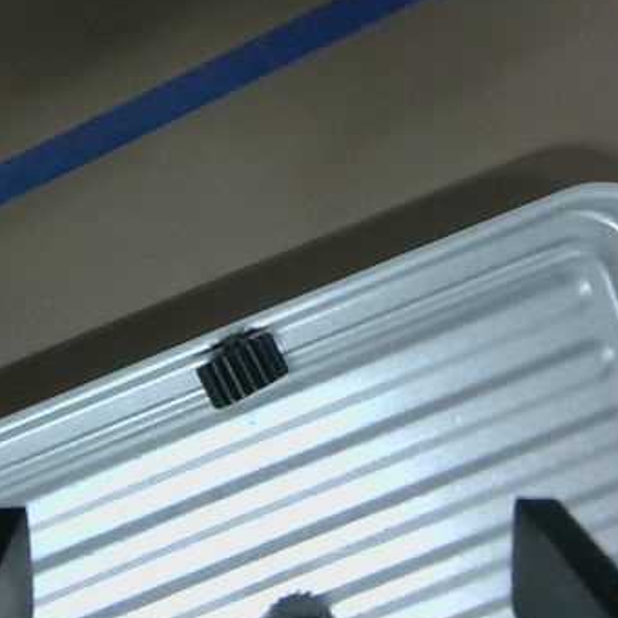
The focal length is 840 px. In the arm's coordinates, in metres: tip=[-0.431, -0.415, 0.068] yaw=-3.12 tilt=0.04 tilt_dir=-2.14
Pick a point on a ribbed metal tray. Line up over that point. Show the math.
Ribbed metal tray: at (527, 314)
Going straight down, the gripper lands at: (245, 428)
Gap right in the picture ≈ 0.075 m
Gap up in the picture ≈ 0.029 m
Picture right, in the arm's axes = (cos(yaw), sin(yaw)) = (cos(-3.12), sin(-3.12)) = (-1.000, -0.022)
Picture up, in the arm's axes = (-sin(yaw), cos(yaw)) = (0.022, -1.000)
Move = gap right × picture right + gap up × picture up = 0.075 × (-1.000, -0.022) + 0.029 × (0.022, -1.000) = (-0.074, -0.031) m
Goal = tip + move = (-0.431, -0.415) + (-0.074, -0.031) = (-0.505, -0.446) m
Length of the move = √((-0.074)² + (-0.031)²) = 0.080 m
Lined up before the move (within 0.02 m)? 0.080 ≥ 0.02, so no
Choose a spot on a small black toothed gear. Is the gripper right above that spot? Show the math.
Small black toothed gear: at (243, 372)
Going straight down, the gripper lands at: (245, 428)
Gap right in the picture ≈ -0.001 m
Gap up in the picture ≈ 0.017 m
Picture right, in the arm's axes = (cos(yaw), sin(yaw)) = (cos(-3.12), sin(-3.12)) = (-1.000, -0.022)
Picture up, in the arm's axes = (-sin(yaw), cos(yaw)) = (0.022, -1.000)
Move = gap right × picture right + gap up × picture up = -0.001 × (-1.000, -0.022) + 0.017 × (0.022, -1.000) = (0.001, -0.017) m
Goal = tip + move = (-0.431, -0.415) + (0.001, -0.017) = (-0.430, -0.432) m
Length of the move = √(0.001² + (-0.017)²) = 0.017 m
Lined up (within 0.02 m)? 0.017 < 0.02, so yes
